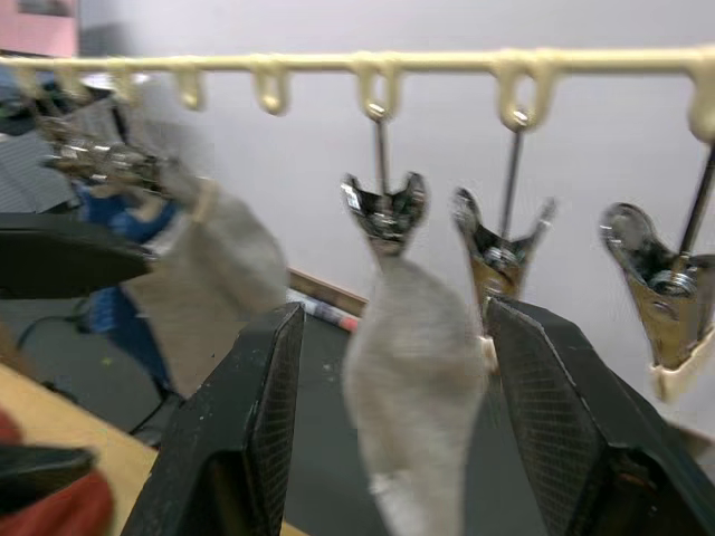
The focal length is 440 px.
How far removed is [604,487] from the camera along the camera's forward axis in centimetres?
6.1

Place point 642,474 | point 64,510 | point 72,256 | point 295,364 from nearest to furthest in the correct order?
point 642,474 → point 295,364 → point 72,256 → point 64,510

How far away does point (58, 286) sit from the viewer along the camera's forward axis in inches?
5.24

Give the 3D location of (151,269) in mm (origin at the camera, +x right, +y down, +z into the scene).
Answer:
(-66, 2, 136)

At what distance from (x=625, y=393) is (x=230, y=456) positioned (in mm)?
59

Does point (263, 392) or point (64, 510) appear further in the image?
point (64, 510)

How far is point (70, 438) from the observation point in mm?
315

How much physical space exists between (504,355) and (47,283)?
0.13 meters

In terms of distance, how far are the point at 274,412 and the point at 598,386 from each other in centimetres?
5.1

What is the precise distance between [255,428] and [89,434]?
1.083ft

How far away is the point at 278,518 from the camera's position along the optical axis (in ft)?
0.23

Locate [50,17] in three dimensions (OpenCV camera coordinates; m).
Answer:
(-0.746, -0.594, 1.030)

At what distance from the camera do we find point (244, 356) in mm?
76

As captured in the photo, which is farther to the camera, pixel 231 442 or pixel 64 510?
pixel 64 510

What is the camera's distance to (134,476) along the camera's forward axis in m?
0.29

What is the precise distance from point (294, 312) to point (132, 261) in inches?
2.67

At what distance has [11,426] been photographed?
0.31 m

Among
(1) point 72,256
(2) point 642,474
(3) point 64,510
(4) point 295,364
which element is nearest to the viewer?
(2) point 642,474

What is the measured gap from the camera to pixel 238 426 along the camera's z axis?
0.06 m

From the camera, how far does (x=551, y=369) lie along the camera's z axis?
0.07 m

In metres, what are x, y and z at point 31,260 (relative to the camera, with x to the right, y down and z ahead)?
(-0.098, -0.001, 0.128)

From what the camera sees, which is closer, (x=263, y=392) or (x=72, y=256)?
(x=263, y=392)
